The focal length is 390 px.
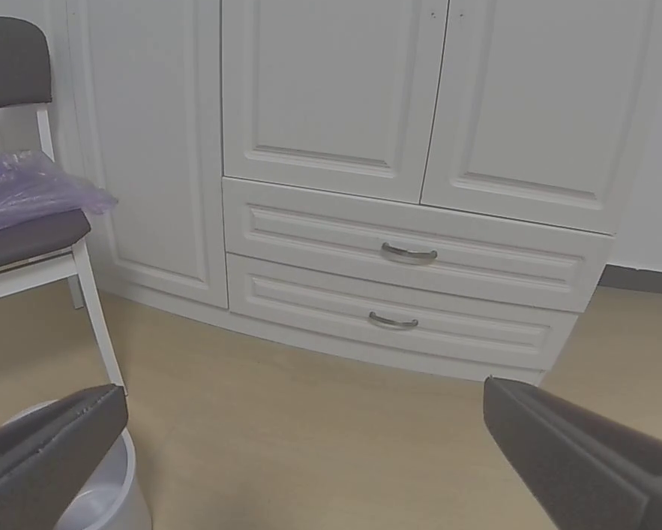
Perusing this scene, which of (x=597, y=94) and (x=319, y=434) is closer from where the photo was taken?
(x=597, y=94)

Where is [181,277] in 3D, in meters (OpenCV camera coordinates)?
(-0.378, 0.039, 0.950)

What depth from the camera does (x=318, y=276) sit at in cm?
85.4

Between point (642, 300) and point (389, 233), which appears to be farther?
point (642, 300)

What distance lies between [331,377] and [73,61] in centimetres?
95.7

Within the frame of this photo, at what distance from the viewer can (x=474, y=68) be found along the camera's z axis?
22.41 inches

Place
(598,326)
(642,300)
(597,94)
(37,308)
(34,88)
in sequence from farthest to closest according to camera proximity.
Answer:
(642,300) > (598,326) > (37,308) > (34,88) > (597,94)

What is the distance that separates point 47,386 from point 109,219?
443 millimetres

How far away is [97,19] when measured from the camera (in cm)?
62.2

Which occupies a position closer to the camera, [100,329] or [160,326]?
[100,329]

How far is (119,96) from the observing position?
2.335ft

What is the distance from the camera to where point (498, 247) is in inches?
28.62

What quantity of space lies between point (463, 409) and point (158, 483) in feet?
2.178

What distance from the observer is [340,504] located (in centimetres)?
67.8

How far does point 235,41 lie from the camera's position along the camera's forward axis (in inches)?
24.09

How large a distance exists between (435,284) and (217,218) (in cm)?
48.7

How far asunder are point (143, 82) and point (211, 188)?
0.269 meters

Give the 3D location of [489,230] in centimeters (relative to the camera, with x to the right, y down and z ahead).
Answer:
(30.0, -5.9, 71.3)

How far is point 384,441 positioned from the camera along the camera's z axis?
2.629ft

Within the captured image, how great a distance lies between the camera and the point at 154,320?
3.346 ft

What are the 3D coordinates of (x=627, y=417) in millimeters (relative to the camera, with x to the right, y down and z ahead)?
(746, 408, 843)

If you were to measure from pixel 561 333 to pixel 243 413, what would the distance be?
0.713 meters

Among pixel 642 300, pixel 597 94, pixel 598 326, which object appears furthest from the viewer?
pixel 642 300
